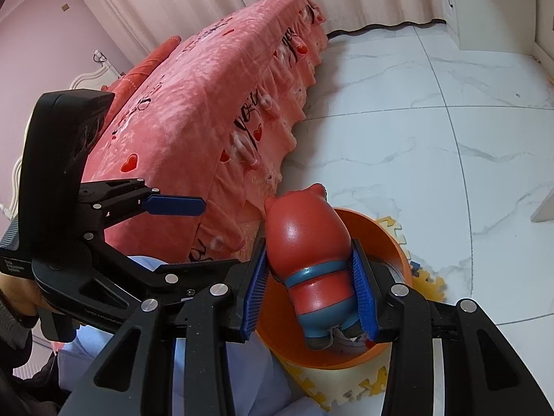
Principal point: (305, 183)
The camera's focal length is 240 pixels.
Along the camera axes (x right, y down, z forward), how far is the toy from the camera in each direction? Give signed values in metres. (0.000, 0.025, 0.098)
